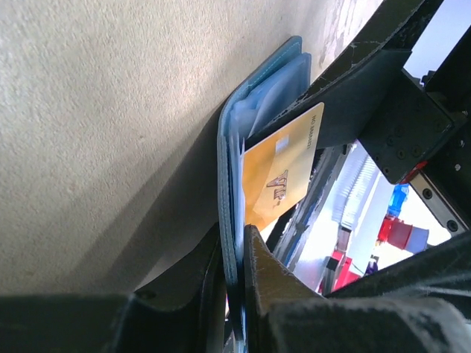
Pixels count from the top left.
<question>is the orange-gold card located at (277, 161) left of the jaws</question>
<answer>nope</answer>
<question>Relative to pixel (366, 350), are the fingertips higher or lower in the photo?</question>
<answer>higher</answer>
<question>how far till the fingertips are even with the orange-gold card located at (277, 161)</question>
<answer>3.4 cm</answer>
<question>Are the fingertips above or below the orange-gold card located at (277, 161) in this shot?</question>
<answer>below</answer>
